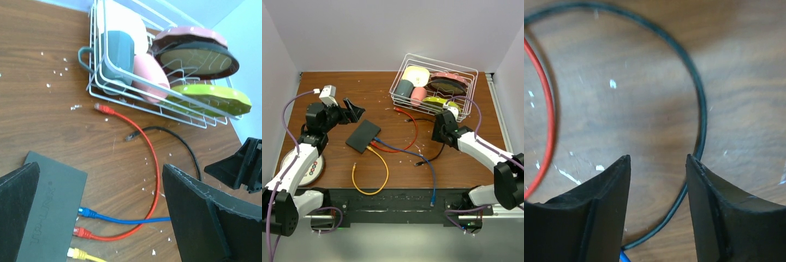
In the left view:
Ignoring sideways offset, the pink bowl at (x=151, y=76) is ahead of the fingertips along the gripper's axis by 29 centimetres.
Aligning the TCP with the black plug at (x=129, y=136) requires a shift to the right.
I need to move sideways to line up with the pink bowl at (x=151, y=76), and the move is 9 centimetres right.
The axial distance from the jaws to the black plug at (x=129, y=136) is 22 centimetres.
